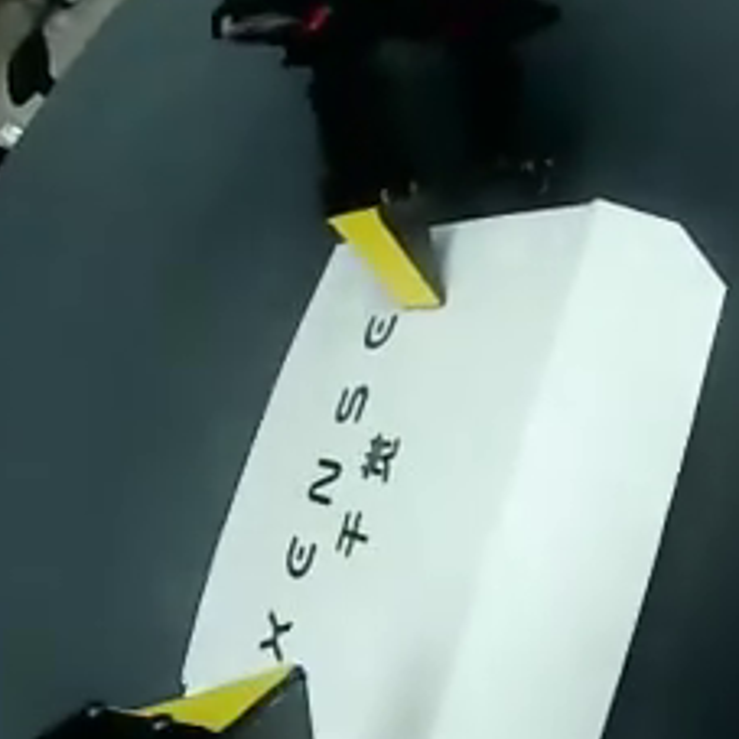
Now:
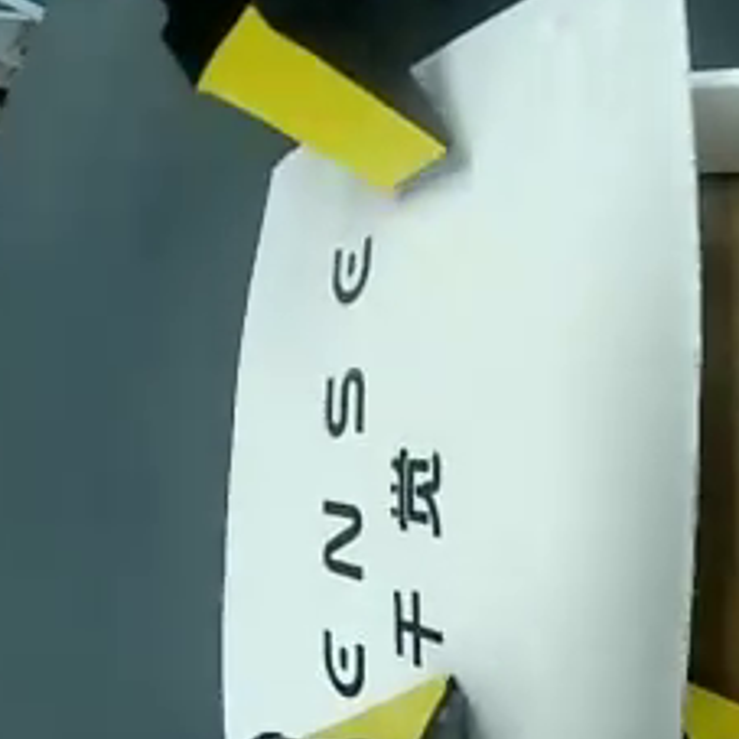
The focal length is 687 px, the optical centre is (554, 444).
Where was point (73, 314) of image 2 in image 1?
[116, 266]
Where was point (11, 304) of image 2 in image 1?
[54, 231]
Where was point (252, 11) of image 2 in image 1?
[378, 207]
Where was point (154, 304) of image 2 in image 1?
[194, 290]
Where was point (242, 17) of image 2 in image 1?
[371, 207]
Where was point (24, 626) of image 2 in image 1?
out of view
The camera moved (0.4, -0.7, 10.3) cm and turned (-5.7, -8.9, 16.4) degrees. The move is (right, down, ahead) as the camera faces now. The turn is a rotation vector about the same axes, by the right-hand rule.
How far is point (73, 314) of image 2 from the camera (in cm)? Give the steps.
Same point in image 1: (116, 266)
Lens distortion: too large to triangulate
Depth by eye ≈ 28.4 cm
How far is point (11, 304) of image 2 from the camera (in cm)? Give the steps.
Same point in image 1: (54, 231)
Lens distortion: too large to triangulate
Depth by eye ≈ 32.3 cm
